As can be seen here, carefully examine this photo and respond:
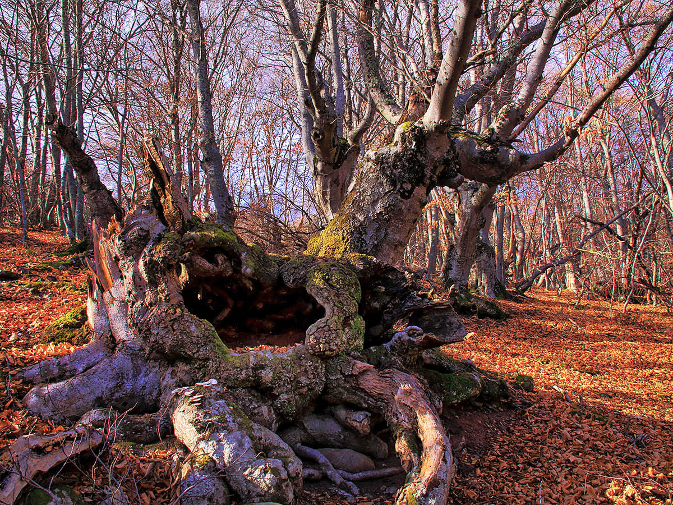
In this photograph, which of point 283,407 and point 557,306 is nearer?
point 283,407

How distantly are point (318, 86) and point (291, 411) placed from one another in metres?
4.74

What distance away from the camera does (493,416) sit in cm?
413

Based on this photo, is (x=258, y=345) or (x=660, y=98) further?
(x=660, y=98)

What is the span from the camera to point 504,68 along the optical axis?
20.6ft

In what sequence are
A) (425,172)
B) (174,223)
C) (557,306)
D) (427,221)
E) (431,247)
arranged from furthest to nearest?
(427,221) → (431,247) → (557,306) → (425,172) → (174,223)

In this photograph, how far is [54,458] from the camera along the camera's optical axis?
6.78 ft

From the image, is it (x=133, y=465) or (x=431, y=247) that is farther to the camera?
(x=431, y=247)

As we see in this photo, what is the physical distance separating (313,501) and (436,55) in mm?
5846

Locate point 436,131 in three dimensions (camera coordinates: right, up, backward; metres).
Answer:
(1.18, 1.43, -4.63)

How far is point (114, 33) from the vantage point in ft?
32.7

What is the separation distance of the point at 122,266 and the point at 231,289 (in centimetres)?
102

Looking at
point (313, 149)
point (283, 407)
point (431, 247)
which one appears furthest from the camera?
point (431, 247)

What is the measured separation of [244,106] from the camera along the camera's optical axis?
19.2m

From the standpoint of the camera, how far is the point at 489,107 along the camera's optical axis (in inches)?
415

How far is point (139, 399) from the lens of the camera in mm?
3133

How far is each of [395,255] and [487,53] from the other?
9.22 feet

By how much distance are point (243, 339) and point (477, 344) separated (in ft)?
15.0

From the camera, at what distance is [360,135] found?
7541 millimetres

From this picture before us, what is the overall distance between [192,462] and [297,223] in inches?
717

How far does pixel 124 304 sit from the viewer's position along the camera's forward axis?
138 inches

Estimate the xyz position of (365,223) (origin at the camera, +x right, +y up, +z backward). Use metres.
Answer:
(0.34, 0.34, -4.59)

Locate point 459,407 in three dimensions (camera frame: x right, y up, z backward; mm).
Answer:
(1264, -1601, -4056)
